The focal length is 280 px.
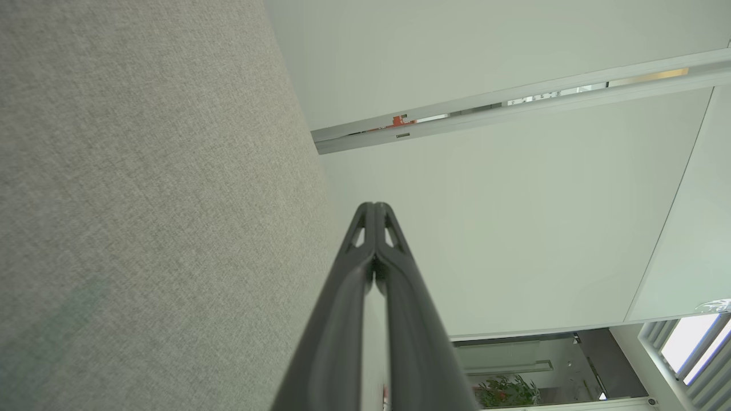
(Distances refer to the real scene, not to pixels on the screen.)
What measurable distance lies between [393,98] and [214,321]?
62.0 centimetres

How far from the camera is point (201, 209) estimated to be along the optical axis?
0.607 feet

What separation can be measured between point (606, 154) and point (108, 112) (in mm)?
950

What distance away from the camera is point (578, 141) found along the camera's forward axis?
0.694 m

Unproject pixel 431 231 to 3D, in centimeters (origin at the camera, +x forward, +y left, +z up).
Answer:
(90.1, -20.9, -11.3)

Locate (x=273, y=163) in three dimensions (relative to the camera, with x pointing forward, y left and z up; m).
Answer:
(0.280, 0.093, 0.033)

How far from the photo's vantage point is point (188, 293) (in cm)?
16.7

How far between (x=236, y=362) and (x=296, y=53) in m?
0.643

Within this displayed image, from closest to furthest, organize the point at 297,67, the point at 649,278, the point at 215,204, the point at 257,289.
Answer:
the point at 215,204
the point at 257,289
the point at 297,67
the point at 649,278

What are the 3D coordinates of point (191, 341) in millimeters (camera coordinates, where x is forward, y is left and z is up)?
(164, 106, -88)

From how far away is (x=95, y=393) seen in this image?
116 millimetres

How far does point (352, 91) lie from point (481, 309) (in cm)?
96.3

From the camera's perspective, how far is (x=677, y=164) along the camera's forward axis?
27.70 inches

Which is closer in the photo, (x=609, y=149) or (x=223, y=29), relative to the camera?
(x=223, y=29)

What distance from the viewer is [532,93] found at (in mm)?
642

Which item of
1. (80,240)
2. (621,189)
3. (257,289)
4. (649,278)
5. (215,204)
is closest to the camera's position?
(80,240)

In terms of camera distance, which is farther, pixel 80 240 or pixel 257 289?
pixel 257 289

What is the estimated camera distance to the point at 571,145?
0.702 m

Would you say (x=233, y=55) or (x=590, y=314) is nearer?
(x=233, y=55)

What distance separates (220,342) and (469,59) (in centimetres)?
67.9

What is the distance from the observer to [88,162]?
125 millimetres

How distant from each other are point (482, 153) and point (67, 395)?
793 millimetres

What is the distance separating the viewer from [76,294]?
0.115 metres
